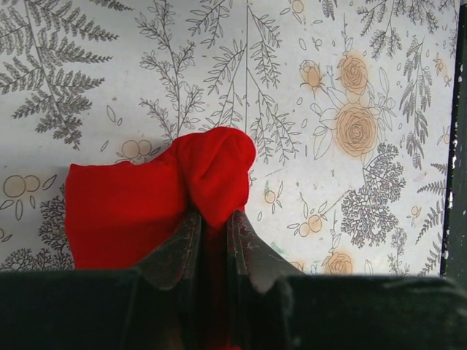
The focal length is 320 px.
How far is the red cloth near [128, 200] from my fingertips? 4.2 centimeters
